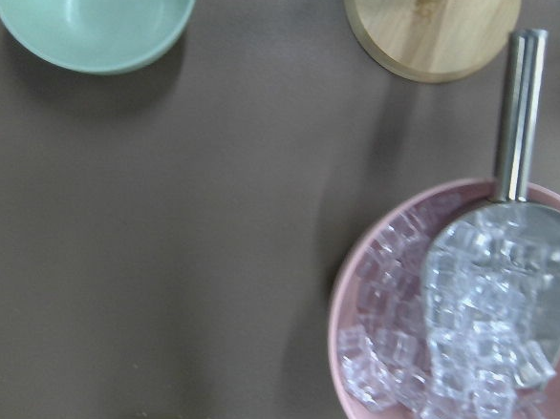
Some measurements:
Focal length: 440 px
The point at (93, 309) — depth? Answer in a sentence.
In this image, the depth of the point at (93, 309) is roughly 344mm.

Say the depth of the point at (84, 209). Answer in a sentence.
The camera sees the point at (84, 209) at a depth of 342mm.

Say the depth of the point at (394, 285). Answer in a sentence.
The estimated depth of the point at (394, 285) from the camera is 331mm.

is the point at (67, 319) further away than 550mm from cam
No.

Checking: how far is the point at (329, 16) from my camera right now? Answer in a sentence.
Seen from the camera, the point at (329, 16) lies at a depth of 361mm.

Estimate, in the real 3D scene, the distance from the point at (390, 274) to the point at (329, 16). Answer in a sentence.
The point at (390, 274) and the point at (329, 16) are 213mm apart.

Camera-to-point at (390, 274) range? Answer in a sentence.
The camera's distance to the point at (390, 274) comes out to 330mm.

